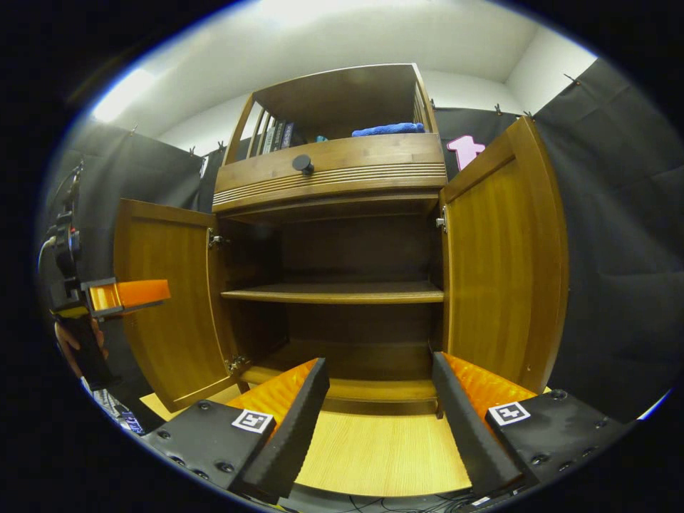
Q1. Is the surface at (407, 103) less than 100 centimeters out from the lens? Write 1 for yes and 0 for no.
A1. 1

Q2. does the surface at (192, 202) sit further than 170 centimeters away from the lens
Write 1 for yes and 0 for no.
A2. 0

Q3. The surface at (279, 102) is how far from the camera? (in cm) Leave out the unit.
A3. 66.5

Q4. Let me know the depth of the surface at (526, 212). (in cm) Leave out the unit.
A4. 13.8

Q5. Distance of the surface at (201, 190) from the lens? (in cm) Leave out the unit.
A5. 106.9

